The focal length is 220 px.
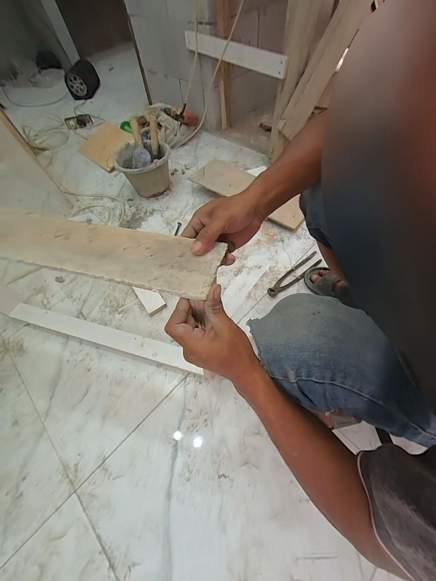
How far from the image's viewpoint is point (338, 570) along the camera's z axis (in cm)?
39.5

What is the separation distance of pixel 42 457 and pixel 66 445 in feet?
0.18

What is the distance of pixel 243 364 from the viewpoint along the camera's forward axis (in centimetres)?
25.2

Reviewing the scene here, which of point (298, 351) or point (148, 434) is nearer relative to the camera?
point (298, 351)

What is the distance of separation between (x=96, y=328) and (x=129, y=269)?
465 millimetres

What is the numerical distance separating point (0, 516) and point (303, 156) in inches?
35.74

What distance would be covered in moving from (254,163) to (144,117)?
0.69m

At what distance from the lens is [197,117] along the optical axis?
1.12m

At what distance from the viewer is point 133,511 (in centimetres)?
45.9

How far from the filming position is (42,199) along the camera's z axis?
0.93m

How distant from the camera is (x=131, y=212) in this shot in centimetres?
94.5

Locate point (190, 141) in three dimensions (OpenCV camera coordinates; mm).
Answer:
(-146, -800, 1174)

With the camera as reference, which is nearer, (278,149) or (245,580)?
(245,580)

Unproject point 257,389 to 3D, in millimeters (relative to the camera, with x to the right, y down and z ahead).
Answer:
(45, 115, 253)

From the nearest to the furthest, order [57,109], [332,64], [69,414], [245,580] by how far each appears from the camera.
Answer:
[245,580] < [69,414] < [332,64] < [57,109]

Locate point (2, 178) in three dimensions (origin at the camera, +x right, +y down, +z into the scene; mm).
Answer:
(-1057, -550, 1073)

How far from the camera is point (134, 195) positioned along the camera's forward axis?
991mm

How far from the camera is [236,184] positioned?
0.92 meters

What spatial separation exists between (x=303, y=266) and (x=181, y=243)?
552mm

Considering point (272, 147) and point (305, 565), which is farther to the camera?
point (272, 147)

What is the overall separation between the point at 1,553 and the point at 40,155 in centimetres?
159.3

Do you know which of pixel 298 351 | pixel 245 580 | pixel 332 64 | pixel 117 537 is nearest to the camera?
pixel 298 351

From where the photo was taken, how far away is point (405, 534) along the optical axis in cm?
18.1
